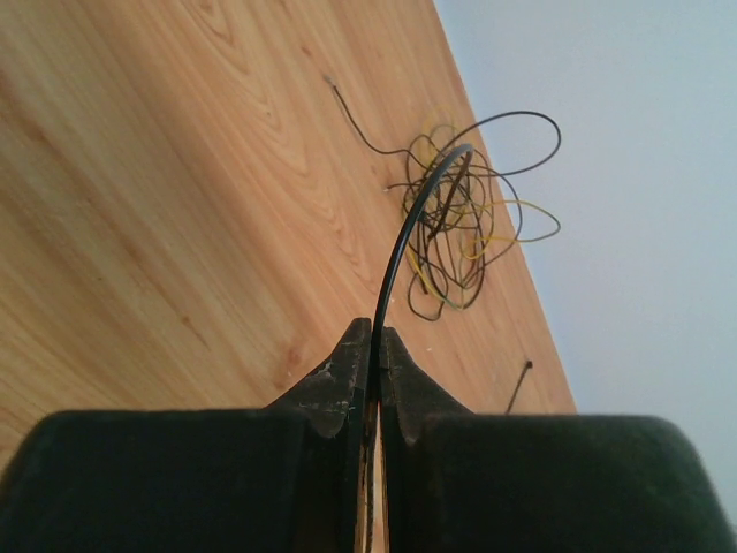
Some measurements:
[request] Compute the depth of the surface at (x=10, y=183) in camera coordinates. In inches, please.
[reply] 6.3 in
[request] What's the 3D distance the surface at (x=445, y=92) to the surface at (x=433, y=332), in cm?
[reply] 26.7 cm
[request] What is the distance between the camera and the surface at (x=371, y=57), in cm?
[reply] 37.3 cm
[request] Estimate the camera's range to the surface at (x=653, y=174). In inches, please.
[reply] 20.5 in
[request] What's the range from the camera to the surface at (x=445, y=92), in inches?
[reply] 19.2 in
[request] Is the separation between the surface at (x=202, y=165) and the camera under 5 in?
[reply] Nope
